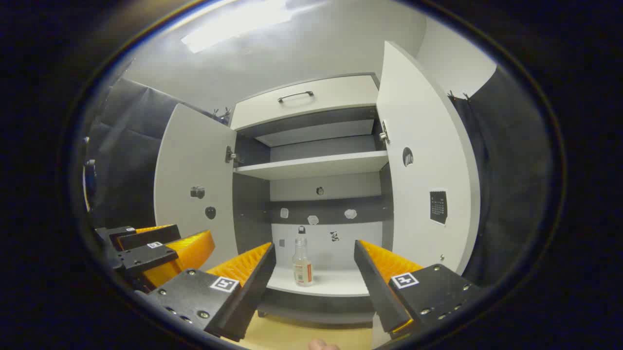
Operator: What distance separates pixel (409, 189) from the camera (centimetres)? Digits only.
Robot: 23.8
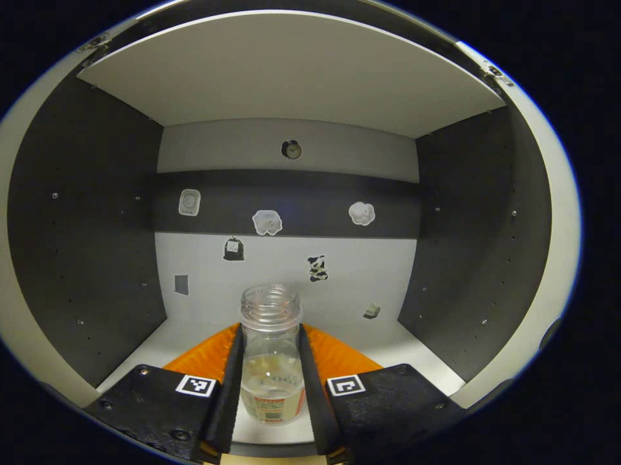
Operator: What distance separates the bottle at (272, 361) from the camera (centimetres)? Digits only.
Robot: 10.8
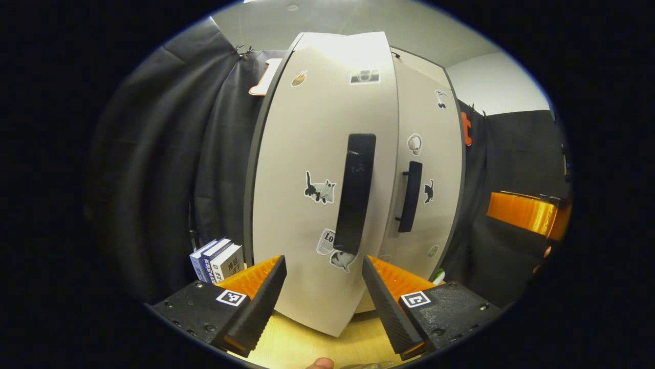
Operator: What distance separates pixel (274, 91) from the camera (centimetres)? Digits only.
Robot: 28.3
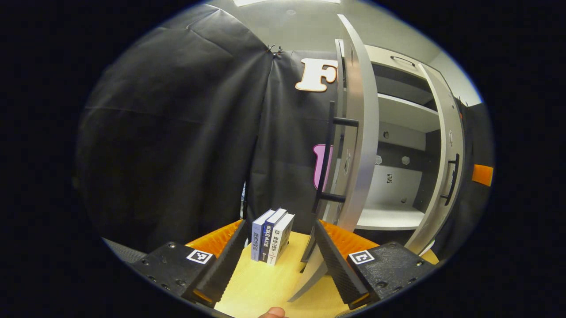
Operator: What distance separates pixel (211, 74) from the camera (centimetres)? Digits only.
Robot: 39.0
